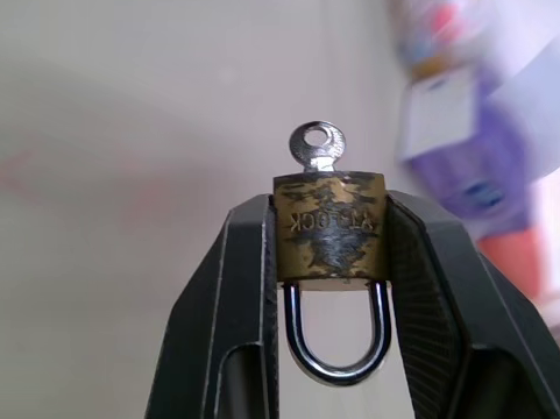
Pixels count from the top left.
What's the camera's distance to the thin silvery key located at (318, 144)?
10.1 centimetres.
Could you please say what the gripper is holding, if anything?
A worn brass padlock
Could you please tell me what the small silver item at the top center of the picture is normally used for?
It is a key, normally used for opening a lock.
camera to the silvery shackle located at (293, 321) distance pls
8.7 centimetres.
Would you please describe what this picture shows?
A black two-fingered gripper holds a worn brass padlock upside down with a key in it, above a pale surface with blurry colorful items, including a purple one, at the right.
What's the 3D distance the thin silvery key located at (318, 144) to point (488, 282)?
4.8 centimetres.
Identify the one closer to the camera: point (331, 184) or point (480, 306).
Point (480, 306).
